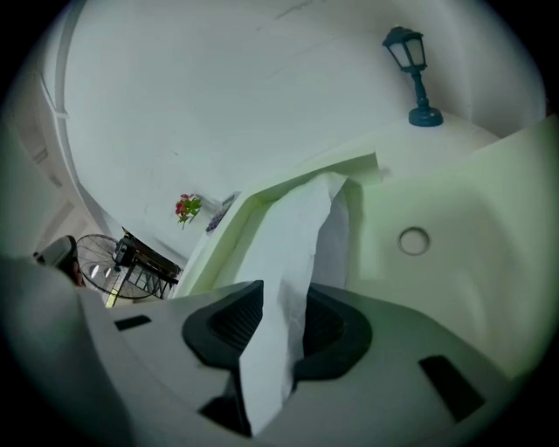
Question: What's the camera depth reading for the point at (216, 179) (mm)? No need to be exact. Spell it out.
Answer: Three hundred ninety-three millimetres

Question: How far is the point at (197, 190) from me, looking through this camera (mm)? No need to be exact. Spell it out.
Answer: Four hundred thirty-nine millimetres

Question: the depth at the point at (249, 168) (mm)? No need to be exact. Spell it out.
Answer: Three hundred fifty millimetres

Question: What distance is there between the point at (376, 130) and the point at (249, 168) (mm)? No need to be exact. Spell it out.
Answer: Three hundred twenty-nine millimetres

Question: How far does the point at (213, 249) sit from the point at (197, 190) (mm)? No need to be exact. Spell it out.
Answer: Three hundred seventy-five millimetres

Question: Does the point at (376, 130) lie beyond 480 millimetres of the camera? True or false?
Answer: False

